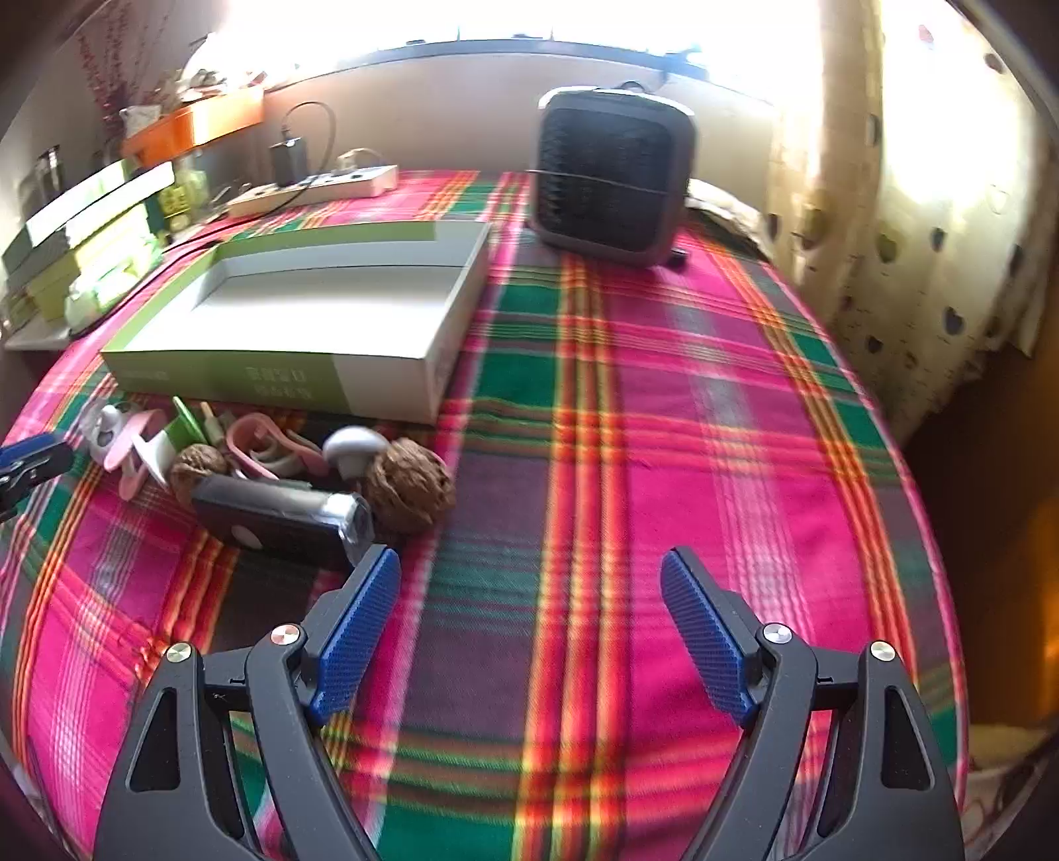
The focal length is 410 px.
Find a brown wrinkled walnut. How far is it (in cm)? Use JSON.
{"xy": [410, 489], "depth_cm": 12.6}
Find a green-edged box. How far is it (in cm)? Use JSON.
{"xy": [351, 318], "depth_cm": 21.6}
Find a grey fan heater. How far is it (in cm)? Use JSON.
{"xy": [615, 153], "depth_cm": 21.6}
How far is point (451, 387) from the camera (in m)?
0.18
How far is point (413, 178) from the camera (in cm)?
44.9
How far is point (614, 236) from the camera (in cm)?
25.7
